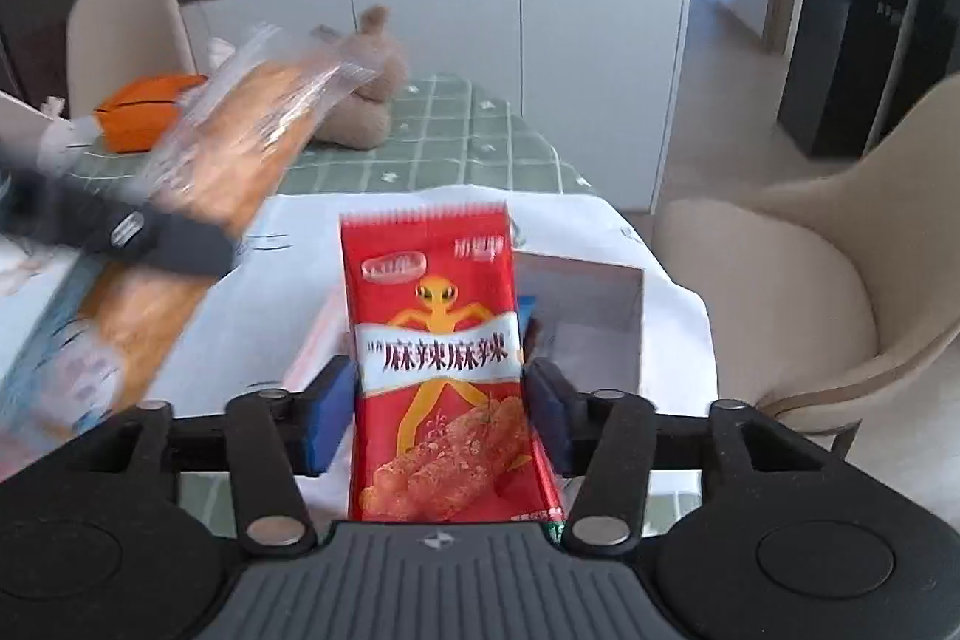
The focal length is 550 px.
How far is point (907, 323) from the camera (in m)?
0.60
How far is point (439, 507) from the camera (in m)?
0.11
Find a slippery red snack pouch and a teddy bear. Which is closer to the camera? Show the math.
Slippery red snack pouch: pixel (445, 446), depth ≈ 11.9 cm
Teddy bear: pixel (359, 119), depth ≈ 55.9 cm
Comparison: 11.9 < 55.9
Closer to the camera: slippery red snack pouch
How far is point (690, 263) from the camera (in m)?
0.88
